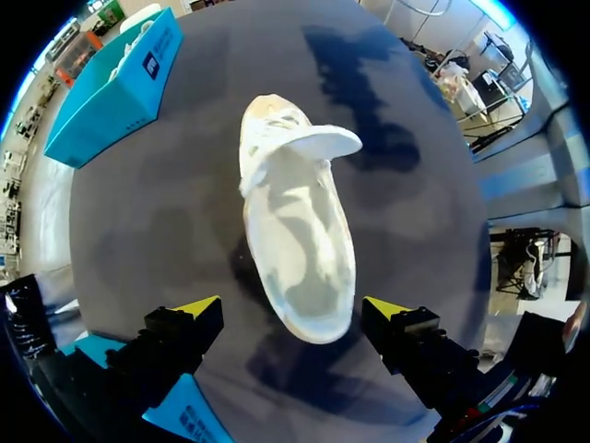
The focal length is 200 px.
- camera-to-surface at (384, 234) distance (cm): 25.4
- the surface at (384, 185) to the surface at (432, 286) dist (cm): 18.6
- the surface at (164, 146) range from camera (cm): 25.4
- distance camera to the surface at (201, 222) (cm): 24.7
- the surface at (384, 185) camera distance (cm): 26.1
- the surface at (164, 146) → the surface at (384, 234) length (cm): 37.4
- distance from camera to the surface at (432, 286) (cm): 25.1
